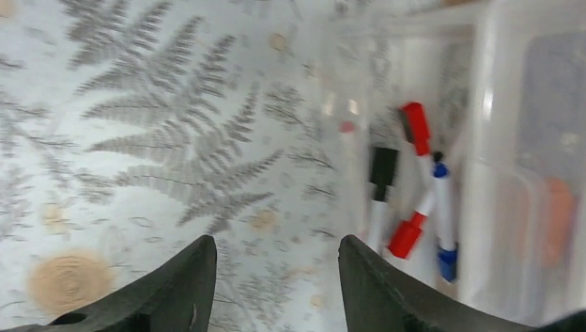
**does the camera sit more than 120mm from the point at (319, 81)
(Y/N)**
Y.

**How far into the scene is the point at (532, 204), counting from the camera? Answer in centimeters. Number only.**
20.8

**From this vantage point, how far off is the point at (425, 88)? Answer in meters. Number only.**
0.273

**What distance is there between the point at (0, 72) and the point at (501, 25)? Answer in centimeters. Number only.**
24.5

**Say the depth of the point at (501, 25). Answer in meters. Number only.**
0.199

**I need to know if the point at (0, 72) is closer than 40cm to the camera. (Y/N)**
Y.

